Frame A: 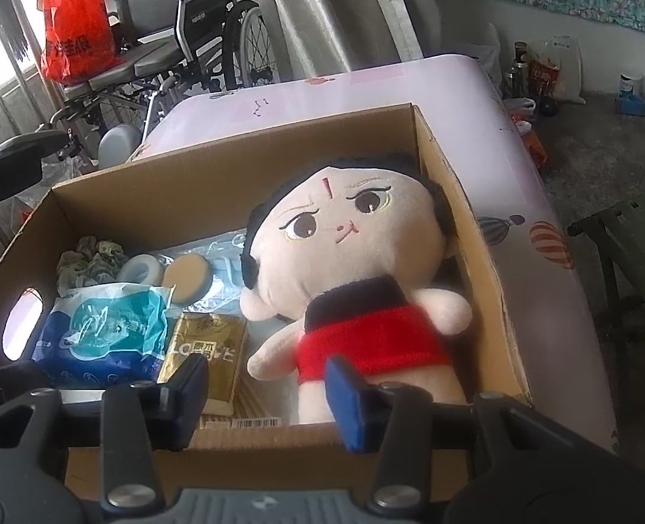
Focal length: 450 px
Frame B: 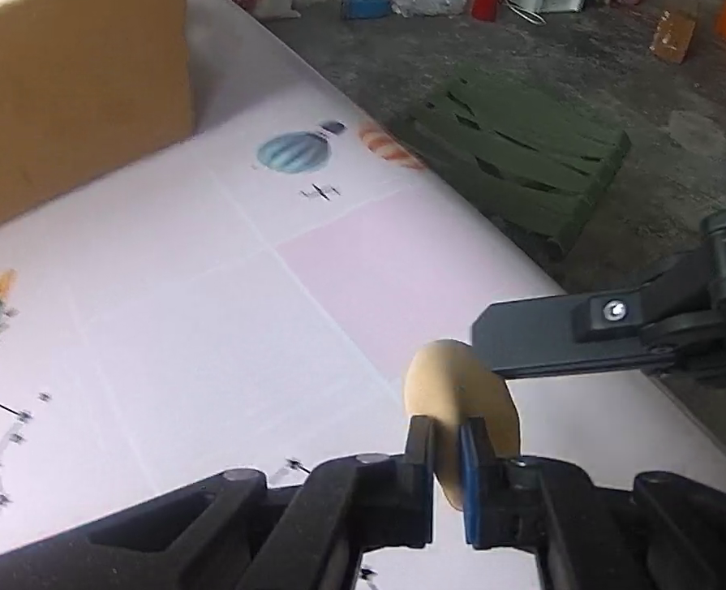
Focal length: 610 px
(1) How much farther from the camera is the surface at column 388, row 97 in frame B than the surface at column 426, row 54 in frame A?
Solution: 8.9 in
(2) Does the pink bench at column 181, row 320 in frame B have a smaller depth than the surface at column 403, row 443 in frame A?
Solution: No
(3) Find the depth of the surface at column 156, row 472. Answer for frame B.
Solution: 7.9 in
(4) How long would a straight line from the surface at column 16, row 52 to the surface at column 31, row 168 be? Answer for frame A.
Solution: 47.5 in
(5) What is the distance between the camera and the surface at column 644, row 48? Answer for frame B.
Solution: 64.2 in
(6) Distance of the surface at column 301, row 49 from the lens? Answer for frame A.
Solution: 44.3 in
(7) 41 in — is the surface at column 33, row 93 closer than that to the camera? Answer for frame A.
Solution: No
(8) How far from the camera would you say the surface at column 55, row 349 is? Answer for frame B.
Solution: 9.1 in
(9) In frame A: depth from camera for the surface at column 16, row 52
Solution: 67.1 in
